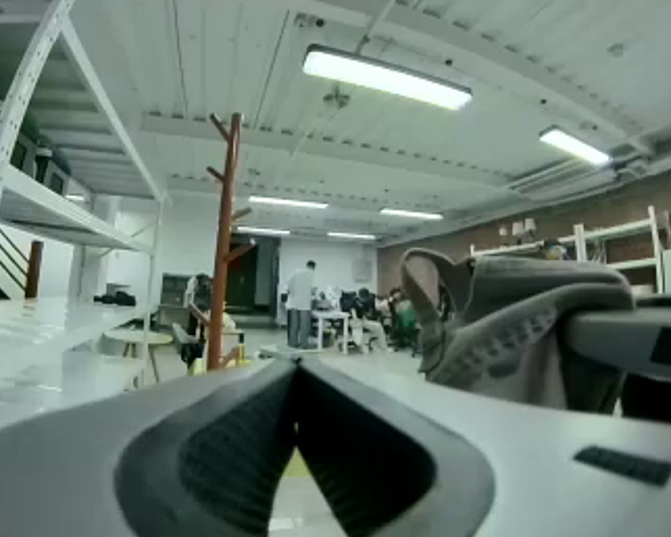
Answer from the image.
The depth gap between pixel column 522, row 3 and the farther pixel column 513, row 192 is 301 cm.
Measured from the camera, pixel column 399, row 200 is 498 cm away.
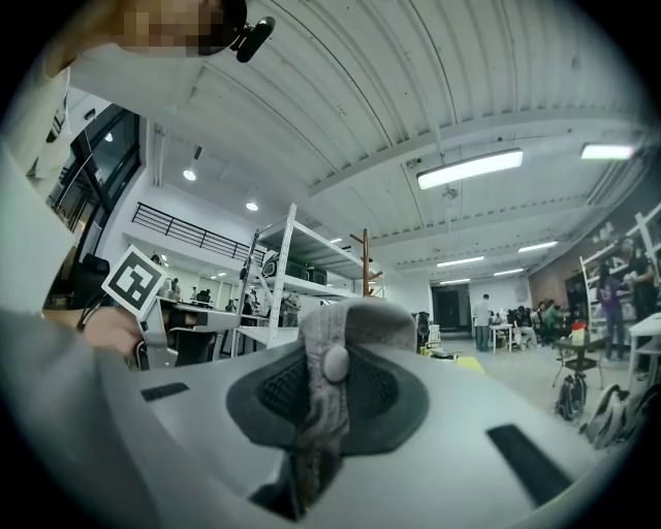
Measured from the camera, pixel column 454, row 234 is 272 cm away.
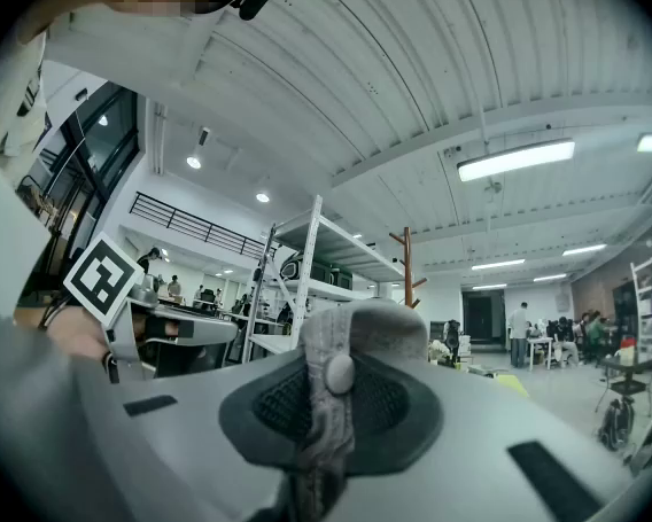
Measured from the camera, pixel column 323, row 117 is 131 cm away.
